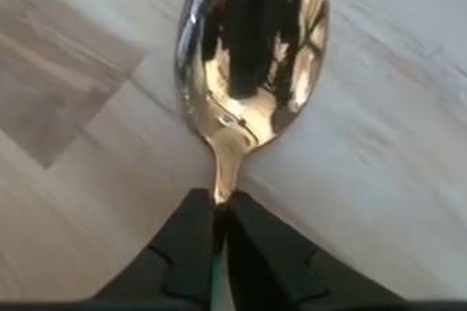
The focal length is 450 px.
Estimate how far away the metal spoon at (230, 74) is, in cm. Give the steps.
Actual span ≈ 3.1 cm
Endpoints: (176, 59), (307, 96)
Span in pixels = √((307 - 176)² + (96 - 59)²) = 136 px
Distance from the camera = focal length · actual span / span in pixels = 450 · 3.1 / 136 = 10.3 cm
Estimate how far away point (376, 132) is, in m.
0.102
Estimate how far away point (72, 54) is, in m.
0.109
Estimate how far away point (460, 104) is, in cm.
10.1
